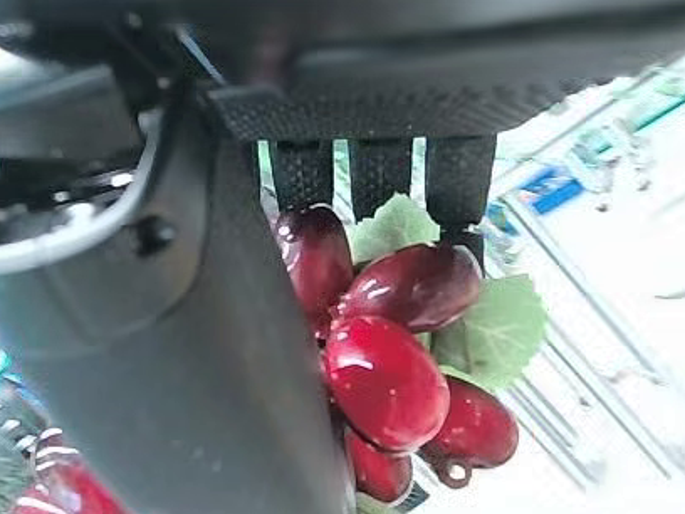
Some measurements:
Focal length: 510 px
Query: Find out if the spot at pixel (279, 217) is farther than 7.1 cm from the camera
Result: yes
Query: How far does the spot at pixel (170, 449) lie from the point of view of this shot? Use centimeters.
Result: ~5.9 cm
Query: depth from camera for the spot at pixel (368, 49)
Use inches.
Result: ~2.1 in
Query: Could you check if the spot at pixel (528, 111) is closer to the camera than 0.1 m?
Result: yes
